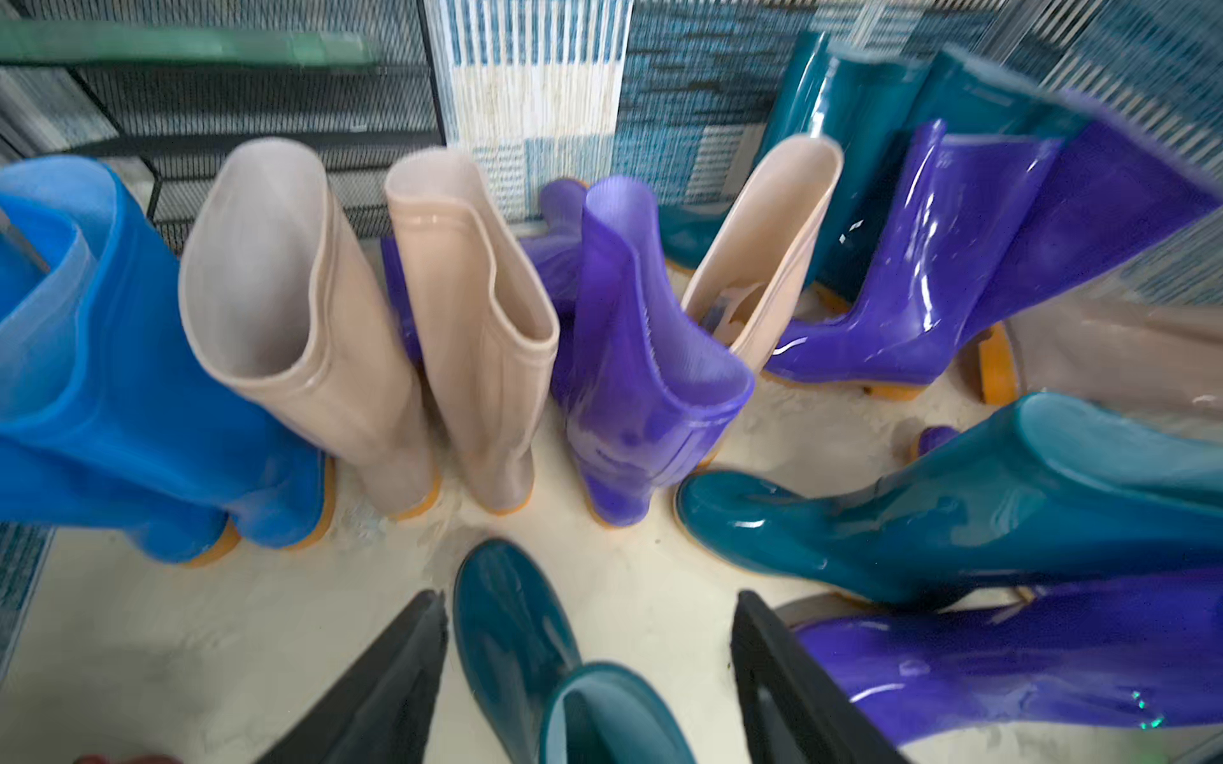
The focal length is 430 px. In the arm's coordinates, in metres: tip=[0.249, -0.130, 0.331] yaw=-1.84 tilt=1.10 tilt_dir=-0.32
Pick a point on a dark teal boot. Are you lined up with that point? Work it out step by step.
Dark teal boot: pixel (516, 635)
Going straight down, the gripper lands at: (549, 675)
Error right in the image ≈ -0.028 m
Error up in the image ≈ 0.021 m
Image right, in the arm's axes = (cos(yaw), sin(yaw)) = (cos(-1.84), sin(-1.84)) = (-0.266, -0.964)
Image up, in the arm's axes = (-sin(yaw), cos(yaw)) = (0.964, -0.266)
Move = error right × image right + error up × image up = -0.028 × (-0.266, -0.964) + 0.021 × (0.964, -0.266) = (0.028, 0.021) m
Target = tip + move = (0.249, -0.130) + (0.028, 0.021) = (0.277, -0.109) m
Length of the move = √(0.028² + 0.021²) = 0.035 m
Lined up (within 0.02 m)? 0.035 ≥ 0.02, so no
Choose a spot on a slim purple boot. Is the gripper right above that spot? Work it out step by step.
Slim purple boot: pixel (636, 357)
Going straight down, the gripper lands at: (549, 675)
Error right in the image ≈ 0.026 m
Error up in the image ≈ 0.109 m
Image right, in the arm's axes = (cos(yaw), sin(yaw)) = (cos(-1.84), sin(-1.84)) = (-0.266, -0.964)
Image up, in the arm's axes = (-sin(yaw), cos(yaw)) = (0.964, -0.266)
Move = error right × image right + error up × image up = 0.026 × (-0.266, -0.964) + 0.109 × (0.964, -0.266) = (0.098, -0.054) m
Target = tip + move = (0.249, -0.130) + (0.098, -0.054) = (0.347, -0.184) m
Length of the move = √(0.098² + (-0.054)²) = 0.112 m
Lined up (within 0.02 m)? 0.112 ≥ 0.02, so no
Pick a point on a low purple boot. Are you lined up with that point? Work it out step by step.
Low purple boot: pixel (1026, 654)
Going straight down, the gripper lands at: (549, 675)
Error right in the image ≈ 0.299 m
Error up in the image ≈ 0.007 m
Image right, in the arm's axes = (cos(yaw), sin(yaw)) = (cos(-1.84), sin(-1.84)) = (-0.266, -0.964)
Image up, in the arm's axes = (-sin(yaw), cos(yaw)) = (0.964, -0.266)
Move = error right × image right + error up × image up = 0.299 × (-0.266, -0.964) + 0.007 × (0.964, -0.266) = (-0.073, -0.290) m
Target = tip + move = (0.249, -0.130) + (-0.073, -0.290) = (0.176, -0.420) m
Length of the move = √((-0.073)² + (-0.290)²) = 0.299 m
Lined up (within 0.02 m)? 0.299 ≥ 0.02, so no
